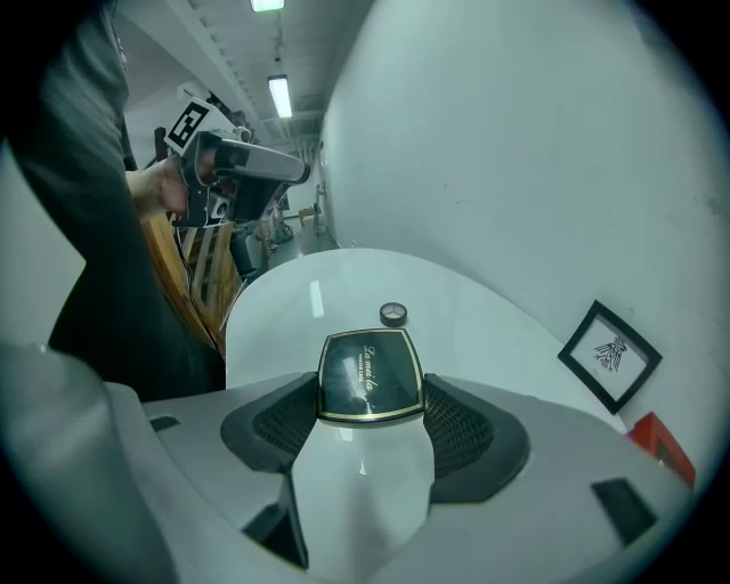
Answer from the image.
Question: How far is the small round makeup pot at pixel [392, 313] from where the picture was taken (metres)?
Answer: Close to 0.294 m.

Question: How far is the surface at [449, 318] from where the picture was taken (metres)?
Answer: Close to 0.298 m.

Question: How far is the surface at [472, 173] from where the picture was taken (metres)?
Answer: Close to 0.337 m.

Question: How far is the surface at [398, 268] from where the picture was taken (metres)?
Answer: Close to 0.477 m.

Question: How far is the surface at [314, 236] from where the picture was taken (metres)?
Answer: Close to 3.642 m.

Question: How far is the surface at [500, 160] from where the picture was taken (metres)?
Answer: Close to 0.257 m.

